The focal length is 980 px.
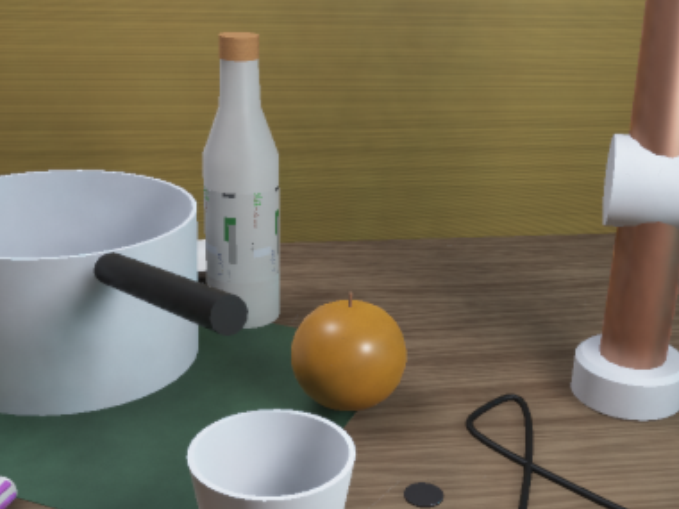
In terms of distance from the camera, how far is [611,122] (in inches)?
47.79

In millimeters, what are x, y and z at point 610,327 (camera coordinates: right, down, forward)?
(191, 52, 684)

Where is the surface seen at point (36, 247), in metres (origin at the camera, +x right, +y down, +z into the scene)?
(-0.249, -0.005, 0.823)

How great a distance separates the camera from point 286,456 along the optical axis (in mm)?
529

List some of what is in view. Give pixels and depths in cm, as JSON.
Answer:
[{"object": "pot", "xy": [67, 304], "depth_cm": 64.6}]

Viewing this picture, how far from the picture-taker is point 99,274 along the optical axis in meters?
0.64

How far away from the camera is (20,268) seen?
631 millimetres

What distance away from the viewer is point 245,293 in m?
0.80

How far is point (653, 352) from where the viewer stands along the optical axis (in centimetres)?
67.5

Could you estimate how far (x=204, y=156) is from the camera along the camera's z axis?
0.77m

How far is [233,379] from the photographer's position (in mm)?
726
